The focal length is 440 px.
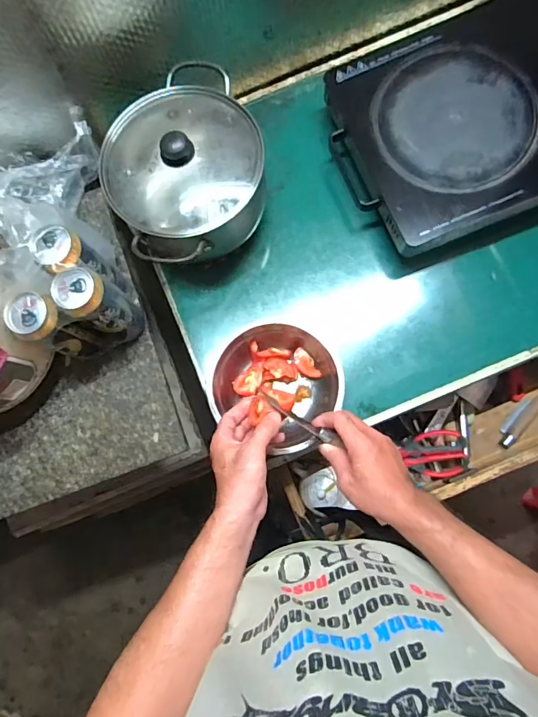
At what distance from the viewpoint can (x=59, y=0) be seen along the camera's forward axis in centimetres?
54.1

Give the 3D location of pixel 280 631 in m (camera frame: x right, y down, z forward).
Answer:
(0.009, 0.215, 0.331)

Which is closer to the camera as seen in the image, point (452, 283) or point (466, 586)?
point (466, 586)

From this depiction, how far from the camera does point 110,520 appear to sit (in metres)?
1.588

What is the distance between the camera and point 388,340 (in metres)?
0.652

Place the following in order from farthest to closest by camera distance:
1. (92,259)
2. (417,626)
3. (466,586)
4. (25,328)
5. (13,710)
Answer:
(13,710) → (92,259) → (25,328) → (466,586) → (417,626)

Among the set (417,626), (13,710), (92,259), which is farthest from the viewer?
(13,710)

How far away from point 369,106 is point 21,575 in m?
1.630

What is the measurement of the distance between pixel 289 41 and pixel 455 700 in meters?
0.860

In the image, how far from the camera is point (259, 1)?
2.116 ft

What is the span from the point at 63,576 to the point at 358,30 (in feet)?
5.659

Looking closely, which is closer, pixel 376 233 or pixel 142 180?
pixel 142 180

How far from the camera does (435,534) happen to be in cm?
42.4

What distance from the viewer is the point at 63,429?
682mm

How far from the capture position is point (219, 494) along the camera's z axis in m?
0.457

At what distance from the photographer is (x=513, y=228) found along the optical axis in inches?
26.81

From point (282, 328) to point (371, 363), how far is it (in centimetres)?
14.1

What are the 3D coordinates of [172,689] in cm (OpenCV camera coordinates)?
(-8.2, 28.1, 35.5)

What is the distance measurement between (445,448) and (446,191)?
41.4cm

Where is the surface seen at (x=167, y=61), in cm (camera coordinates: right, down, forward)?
(-15.0, -44.0, 67.0)

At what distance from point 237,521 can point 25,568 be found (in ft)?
4.444

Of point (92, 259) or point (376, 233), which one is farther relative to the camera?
point (376, 233)

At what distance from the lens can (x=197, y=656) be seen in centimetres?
37.7
